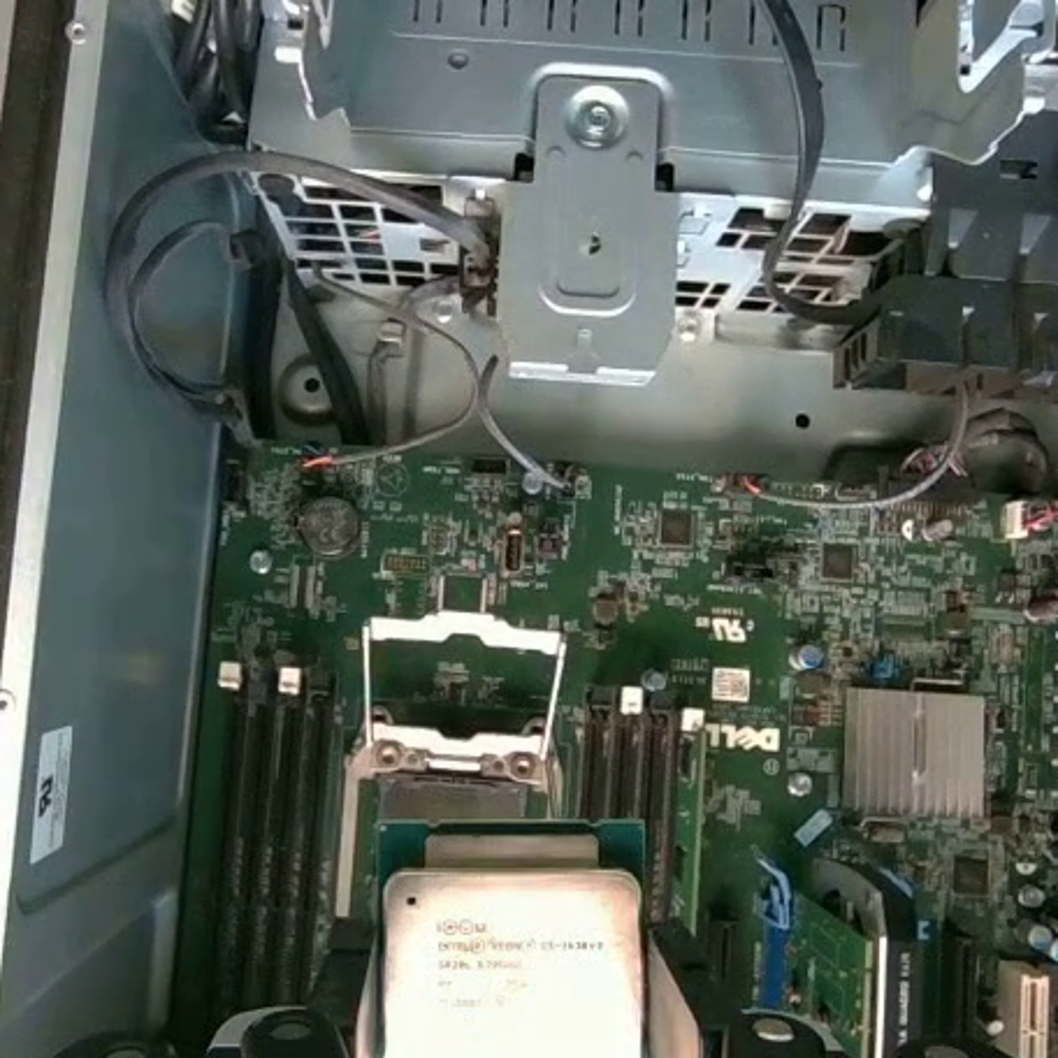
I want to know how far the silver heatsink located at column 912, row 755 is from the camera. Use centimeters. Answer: around 31.1 centimeters
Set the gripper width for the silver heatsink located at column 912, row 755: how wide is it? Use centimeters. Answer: around 4.7 centimeters
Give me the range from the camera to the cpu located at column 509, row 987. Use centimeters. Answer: around 14.6 centimeters
